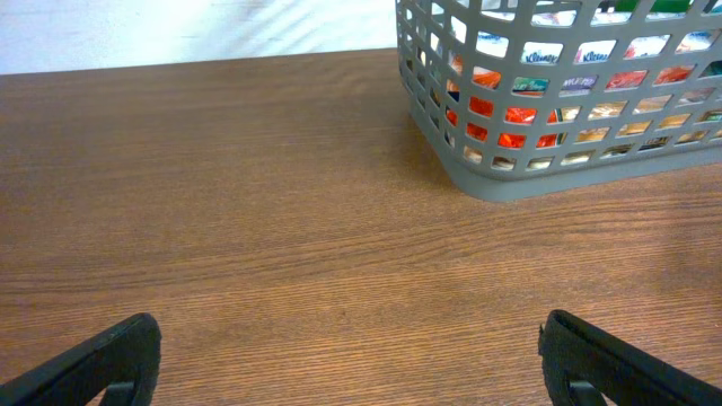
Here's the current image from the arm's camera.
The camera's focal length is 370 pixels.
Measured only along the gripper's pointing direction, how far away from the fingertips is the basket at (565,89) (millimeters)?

190 mm.

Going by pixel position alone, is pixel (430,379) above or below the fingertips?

Below.

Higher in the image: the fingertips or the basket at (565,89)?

The basket at (565,89).

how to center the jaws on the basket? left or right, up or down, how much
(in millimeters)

Right by 141 mm, up by 32 mm.

